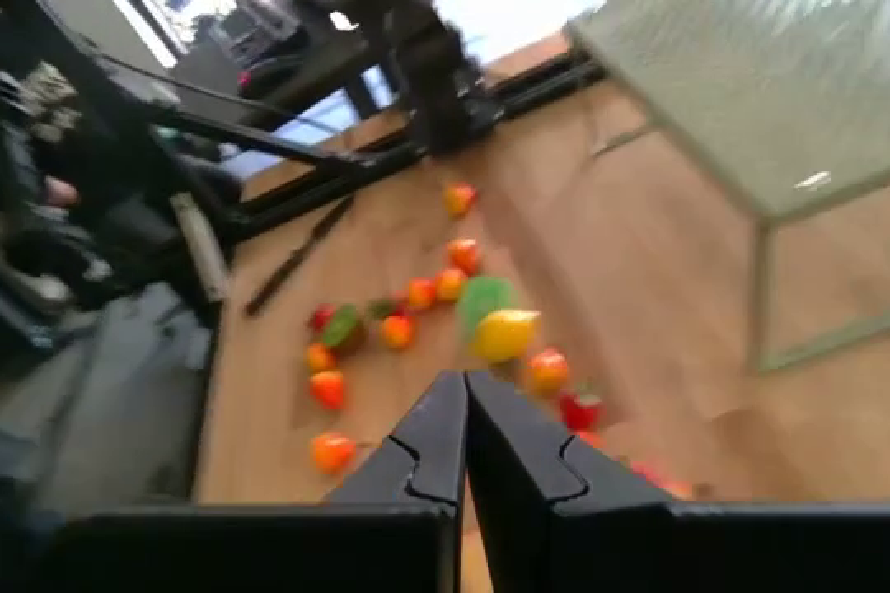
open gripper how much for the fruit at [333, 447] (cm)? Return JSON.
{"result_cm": 3.7}
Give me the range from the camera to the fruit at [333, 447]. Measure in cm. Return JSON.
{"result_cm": 45.8}
